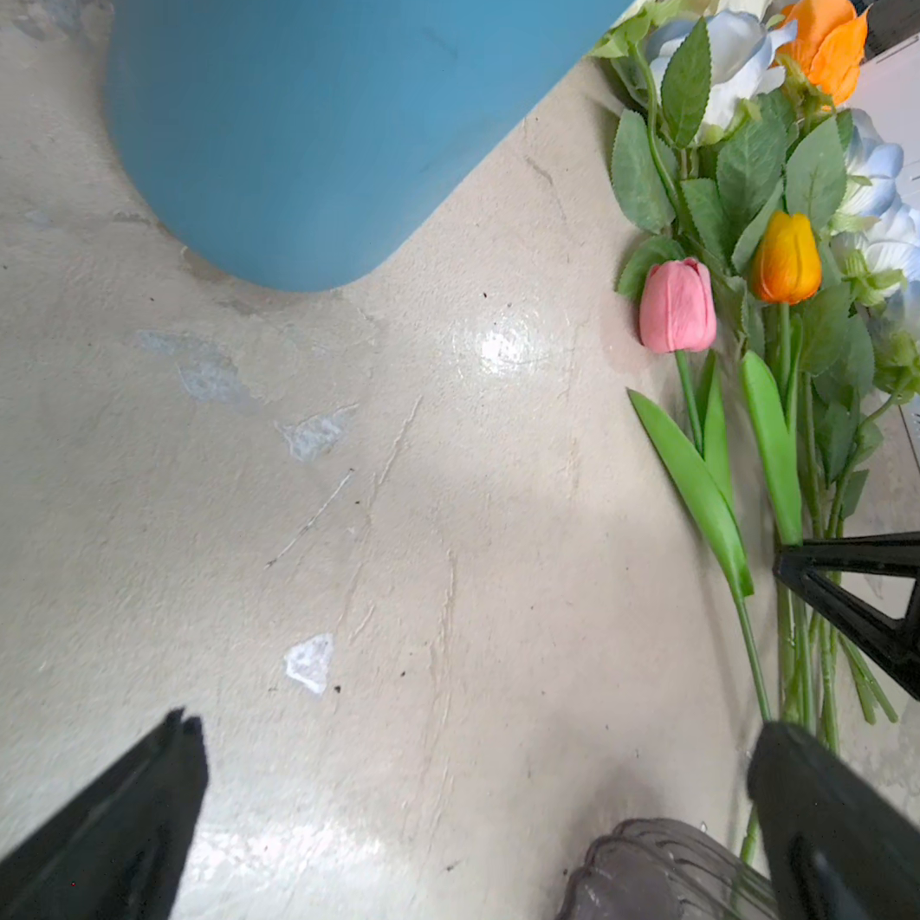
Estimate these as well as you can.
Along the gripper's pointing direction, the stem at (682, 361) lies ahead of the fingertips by 20.8 centimetres.
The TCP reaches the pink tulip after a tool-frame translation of 9.1 centimetres right, 1.1 centimetres up and 20.6 centimetres forward.
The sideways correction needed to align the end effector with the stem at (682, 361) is 9.8 centimetres right.
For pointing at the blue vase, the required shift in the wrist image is up.
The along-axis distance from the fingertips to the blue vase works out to 5.8 centimetres.
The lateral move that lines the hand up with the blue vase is 2.8 centimetres left.
